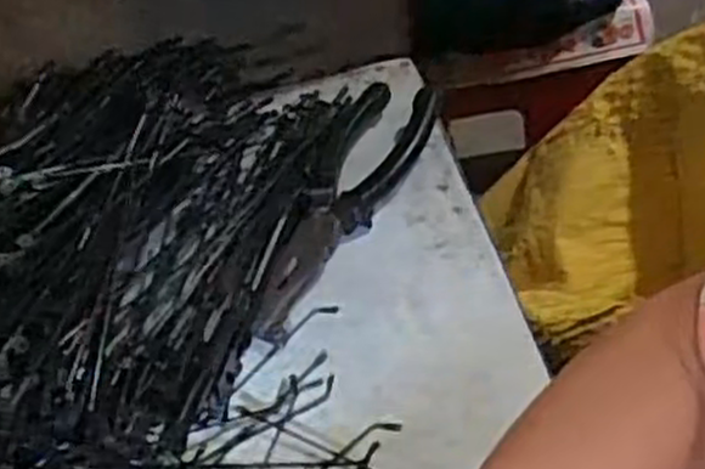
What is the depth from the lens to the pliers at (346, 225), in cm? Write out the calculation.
Opposite edges: (437, 96), (253, 329)
Physical size across the line of sight ~ 15.6 cm
Apparent size = sqrt((437 - 253)**2 + (329 - 96)**2) = 297 px
Focal length ~ 950 px
Distance = focal length * physical size / apparent size = 950 * 15.6 / 297 = 49.9 cm
